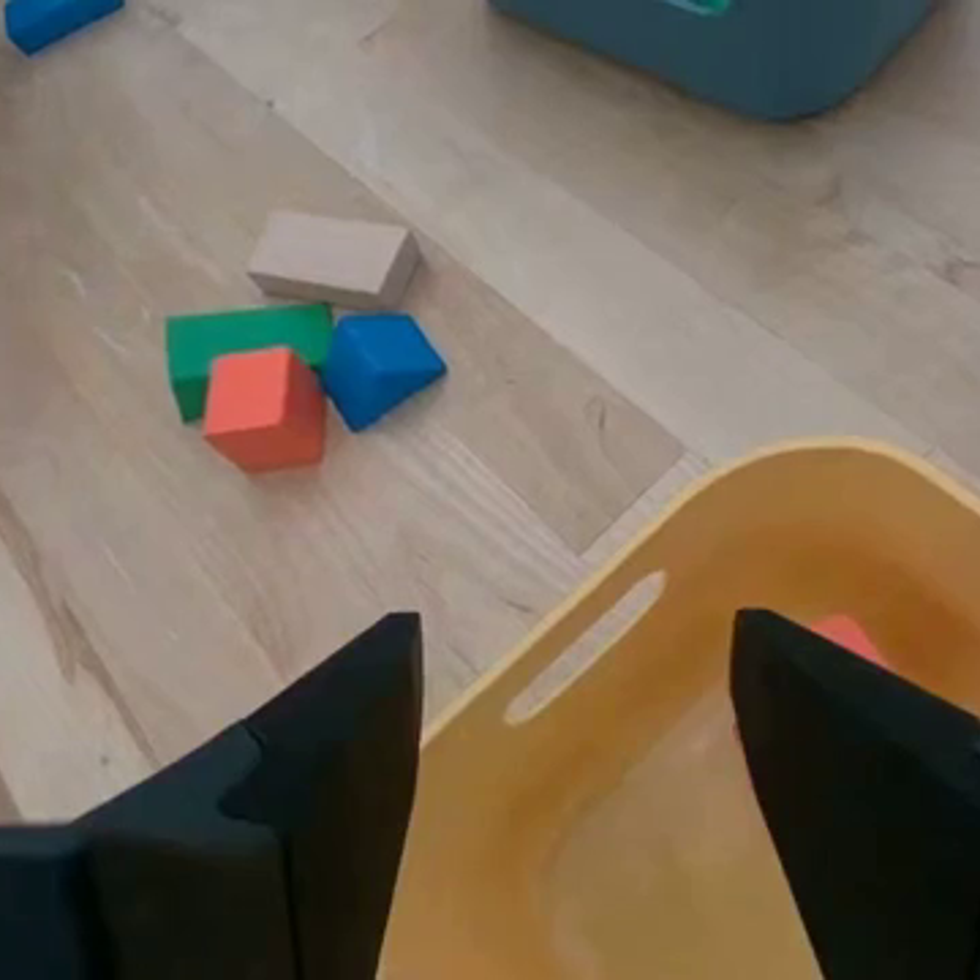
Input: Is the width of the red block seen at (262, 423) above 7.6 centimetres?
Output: No.
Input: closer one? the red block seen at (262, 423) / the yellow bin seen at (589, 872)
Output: The yellow bin.
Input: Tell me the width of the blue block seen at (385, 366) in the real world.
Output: Around 3.9 centimetres.
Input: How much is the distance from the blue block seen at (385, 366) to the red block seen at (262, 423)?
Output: Around 4.4 centimetres.
